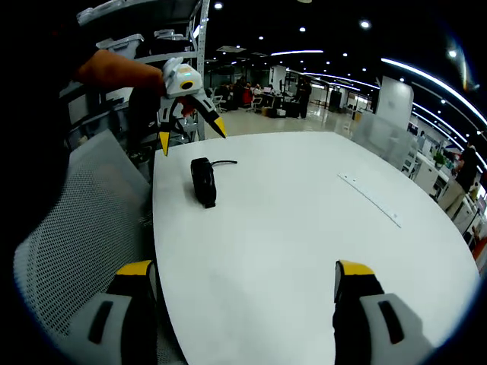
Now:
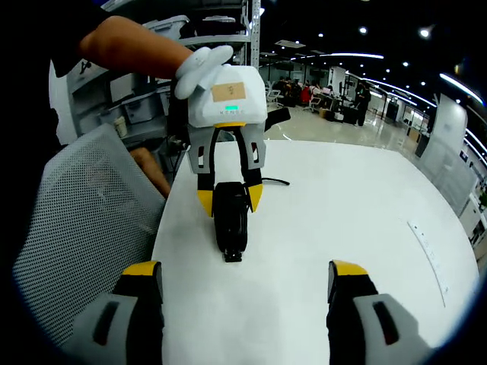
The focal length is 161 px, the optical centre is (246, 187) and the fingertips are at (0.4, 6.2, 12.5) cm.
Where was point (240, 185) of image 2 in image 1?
[206, 158]
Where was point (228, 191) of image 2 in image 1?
[200, 163]
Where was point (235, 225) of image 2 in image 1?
[208, 179]
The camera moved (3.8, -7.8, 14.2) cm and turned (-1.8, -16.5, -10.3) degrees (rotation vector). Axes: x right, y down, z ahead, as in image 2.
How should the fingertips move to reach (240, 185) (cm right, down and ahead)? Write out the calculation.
In image 1: (206, 158)
Lens distortion: small
Corrected for the turn = (206, 158) rotated by (1.8, 16.5, 10.3) degrees = (259, 151)
Shift in y = 151 − 185 = -34 px
Pixels from centre = 151 − 187 = -36 px
Depth = (focal length × move down − pixels from centre × move ahead) / shift = (161 × (-7.8) − (-36) × 14.2) / (-34) = (-1255.8 − (-511.2)) / (-34) = -744.6 / (-34) = 21.9 cm
Right of the camera = (x − centre x) × depth / focal length = (240 − 246) × 21.9 / 161 = -0.8 cm
Down from the camera = (y − centre y) × depth / focal length = (185 − 187) × 21.9 / 161 = -0.3 cm
Offset = (right, down, depth) − fingertips = (-0.8, -0.3, 21.9) − (0.4, 6.2, 12.5) = (-1.2, -6.5, 9.4) cm
Would the fingertips close on that exact spot? no
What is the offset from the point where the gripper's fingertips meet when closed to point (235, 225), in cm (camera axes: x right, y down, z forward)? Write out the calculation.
In image 1: (208, 179)
Lens distortion: small
Corrected for the turn = (208, 179) rotated by (1.8, 16.5, 10.3) degrees = (257, 172)
Shift in y = 172 − 225 = -53 px
Pixels from centre = 172 − 187 = -15 px
Depth = (focal length × move down − pixels from centre × move ahead) / shift = (161 × (-7.8) − (-15) × 14.2) / (-53) = (-1255.8 − (-213)) / (-53) = -1042.8 / (-53) = 19.7 cm
Right of the camera = (x − centre x) × depth / focal length = (235 − 246) × 19.7 / 161 = -1.3 cm
Down from the camera = (y − centre y) × depth / focal length = (225 − 187) × 19.7 / 161 = 4.6 cm
Offset = (right, down, depth) − fingertips = (-1.3, 4.6, 19.7) − (0.4, 6.2, 12.5) = (-1.7, -1.6, 7.2) cm
Would the fingertips close on that exact spot? no
